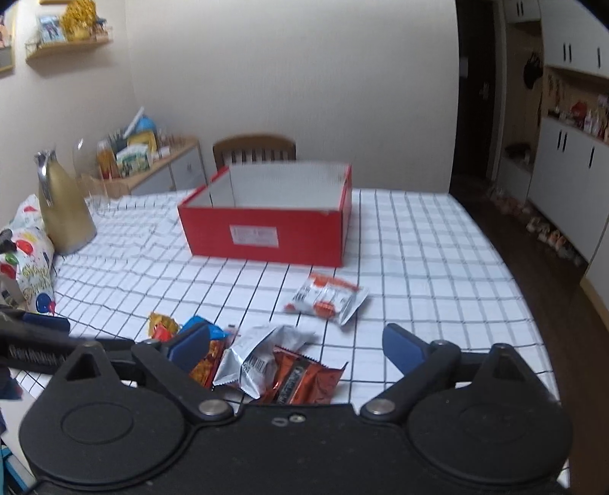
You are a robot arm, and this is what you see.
Question: How far away from the viewer does point (x=424, y=115) sit?
A. 1100 mm B. 2222 mm
Answer: A.

Question: I'd like the distance from the camera to point (x=235, y=221).
A. 438 mm B. 873 mm
Answer: A.

Question: Of point (x=470, y=120) and point (x=389, y=208), which one is farther from the camera?
A. point (x=470, y=120) B. point (x=389, y=208)
Answer: A.

Question: What is the depth value of point (x=416, y=93)?
A. 196 mm B. 342 mm C. 597 mm D. 1043 mm
Answer: D.

Question: Would you say point (x=84, y=170) is behind point (x=137, y=371), depth-wise, from the camera's view?
A. Yes B. No
Answer: A.

Question: Not the pixel distance, the real one: how far is point (x=470, y=120) from point (x=389, y=208)?
A. 2688 mm B. 1378 mm C. 706 mm
Answer: A.

Question: What is the true 3D distance from point (x=137, y=371) to point (x=235, y=221)?
A. 379 mm B. 85 mm C. 180 mm D. 40 mm
Answer: A.

